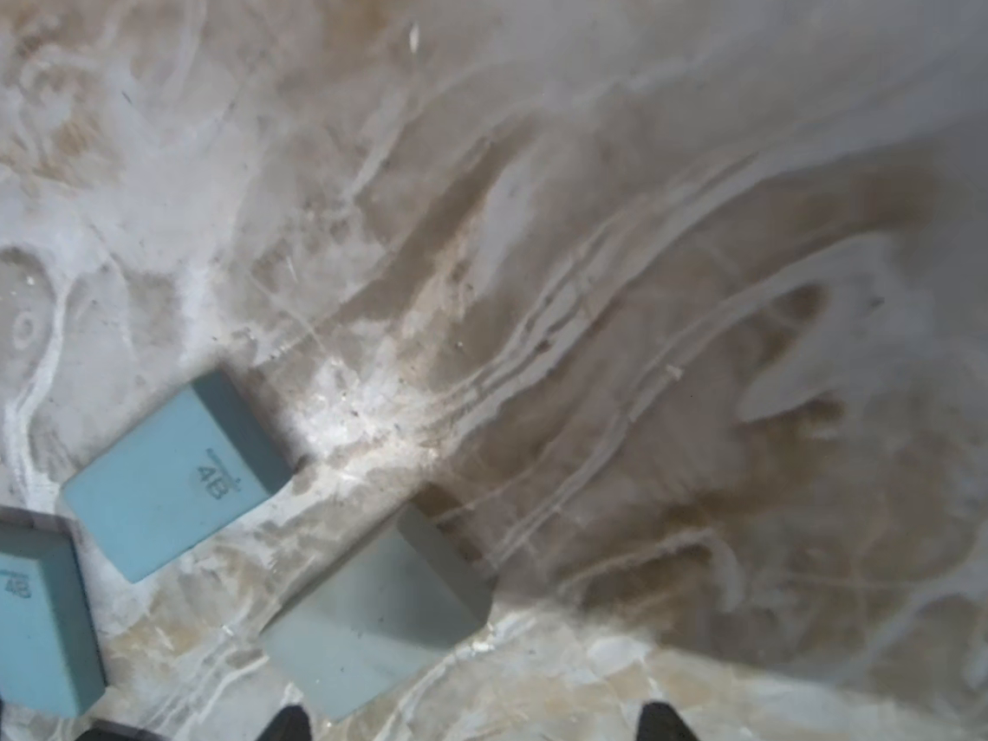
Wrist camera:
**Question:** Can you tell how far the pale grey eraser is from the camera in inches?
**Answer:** 4.3in.

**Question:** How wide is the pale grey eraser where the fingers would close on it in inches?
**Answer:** 1.0in.

